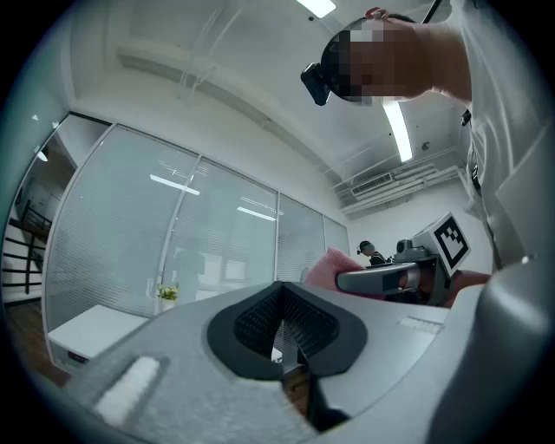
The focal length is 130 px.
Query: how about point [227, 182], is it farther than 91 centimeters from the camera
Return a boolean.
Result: true
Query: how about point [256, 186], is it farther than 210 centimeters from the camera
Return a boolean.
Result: false
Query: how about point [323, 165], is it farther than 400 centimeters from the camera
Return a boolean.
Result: false
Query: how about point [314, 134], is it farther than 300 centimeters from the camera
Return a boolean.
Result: false
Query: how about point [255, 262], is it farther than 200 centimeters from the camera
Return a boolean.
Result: false
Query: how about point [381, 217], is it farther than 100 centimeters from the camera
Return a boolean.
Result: true
